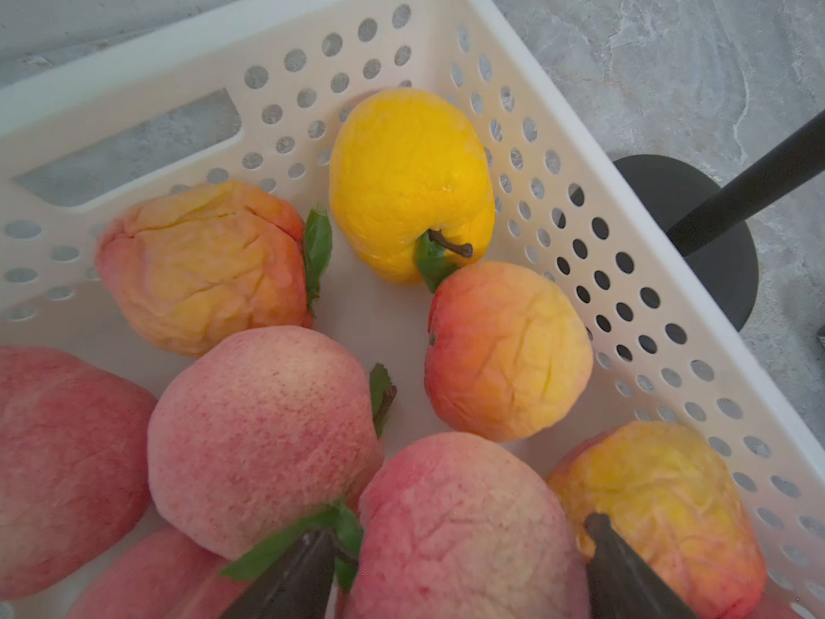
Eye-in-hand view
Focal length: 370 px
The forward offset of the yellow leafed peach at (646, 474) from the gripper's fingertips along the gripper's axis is 3 centimeters.
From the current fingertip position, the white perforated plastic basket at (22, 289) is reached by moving 16 centimeters left, 4 centimeters up and 6 centimeters forward.
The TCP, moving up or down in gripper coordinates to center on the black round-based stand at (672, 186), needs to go 6 centimeters up.
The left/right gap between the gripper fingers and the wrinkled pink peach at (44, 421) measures 11 centimeters left.
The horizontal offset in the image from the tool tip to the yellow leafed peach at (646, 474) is 6 centimeters right.
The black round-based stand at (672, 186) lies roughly 19 centimeters from the fingertips.
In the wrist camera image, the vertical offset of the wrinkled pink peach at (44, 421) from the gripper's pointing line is 2 centimeters up.
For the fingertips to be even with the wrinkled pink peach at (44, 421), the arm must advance 2 centimeters.
